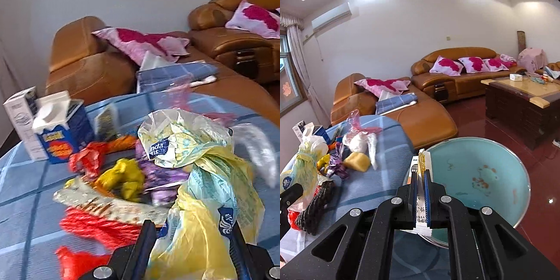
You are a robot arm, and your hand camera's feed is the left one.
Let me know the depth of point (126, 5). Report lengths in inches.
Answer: 88.8
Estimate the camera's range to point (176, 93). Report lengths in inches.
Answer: 13.9
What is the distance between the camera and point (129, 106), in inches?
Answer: 19.7
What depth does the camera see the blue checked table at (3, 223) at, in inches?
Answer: 12.6
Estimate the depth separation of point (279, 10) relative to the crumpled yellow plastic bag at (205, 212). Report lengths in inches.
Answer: 72.8
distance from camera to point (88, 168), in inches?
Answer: 13.8
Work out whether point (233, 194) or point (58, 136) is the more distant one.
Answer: point (58, 136)
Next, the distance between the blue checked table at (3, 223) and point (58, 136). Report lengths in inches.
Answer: 6.5
